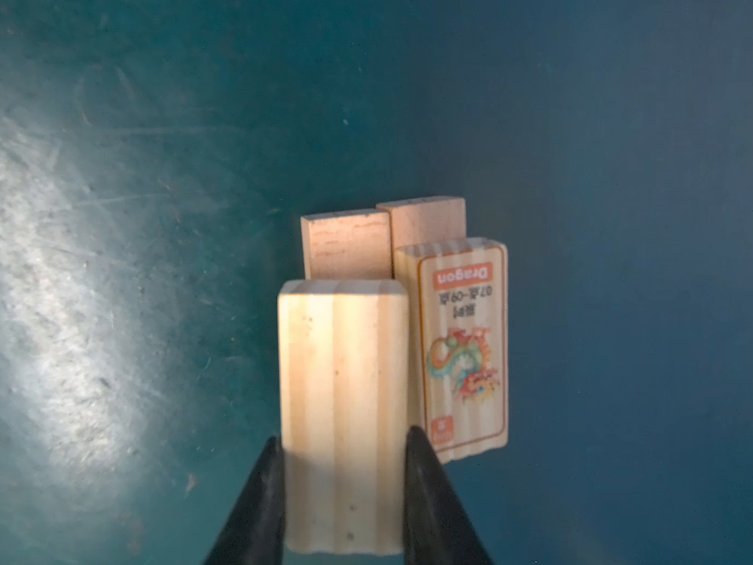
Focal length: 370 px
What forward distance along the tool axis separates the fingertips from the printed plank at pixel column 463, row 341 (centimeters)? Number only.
2.2
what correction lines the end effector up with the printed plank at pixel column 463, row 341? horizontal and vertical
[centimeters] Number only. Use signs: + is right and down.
(4.1, -1.6)
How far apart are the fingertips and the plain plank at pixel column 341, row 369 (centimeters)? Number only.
2.6
